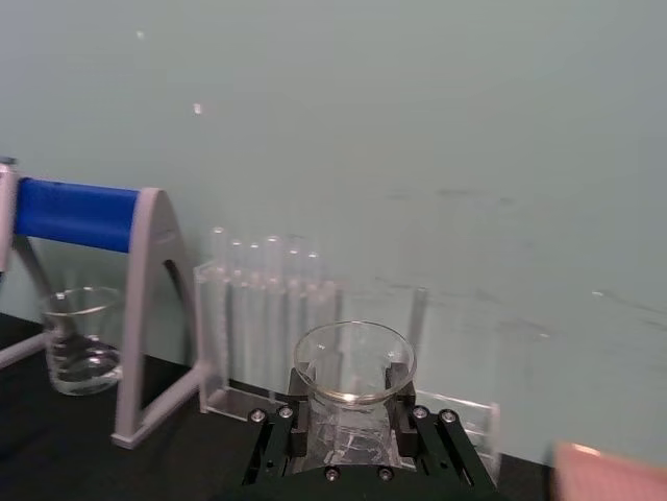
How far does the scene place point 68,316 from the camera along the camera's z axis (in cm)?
48.5

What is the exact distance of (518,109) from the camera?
0.367 m

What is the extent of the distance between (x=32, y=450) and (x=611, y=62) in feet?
2.177

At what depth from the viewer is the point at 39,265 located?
1.962ft

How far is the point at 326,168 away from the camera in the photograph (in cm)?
44.6

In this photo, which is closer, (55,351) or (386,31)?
(386,31)

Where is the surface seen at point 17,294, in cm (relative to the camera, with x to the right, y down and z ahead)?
(-53.9, 7.6, 69.8)

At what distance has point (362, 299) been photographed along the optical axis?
470 millimetres

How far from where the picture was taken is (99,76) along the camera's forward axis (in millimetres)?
523

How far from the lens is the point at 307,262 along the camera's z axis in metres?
0.434

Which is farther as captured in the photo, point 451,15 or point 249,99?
point 249,99

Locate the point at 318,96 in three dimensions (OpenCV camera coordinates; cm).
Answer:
(-1.3, -16.1, 42.9)

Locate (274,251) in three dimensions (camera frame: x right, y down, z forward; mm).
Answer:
(-60, 0, 436)

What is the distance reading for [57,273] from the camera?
2.127 ft

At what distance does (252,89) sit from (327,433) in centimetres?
40.3

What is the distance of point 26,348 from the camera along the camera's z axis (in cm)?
60.5

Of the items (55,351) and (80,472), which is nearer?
(80,472)

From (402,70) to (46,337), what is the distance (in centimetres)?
51.5

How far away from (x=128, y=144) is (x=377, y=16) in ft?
1.157

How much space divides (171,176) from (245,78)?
0.531 feet

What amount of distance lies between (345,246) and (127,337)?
253mm
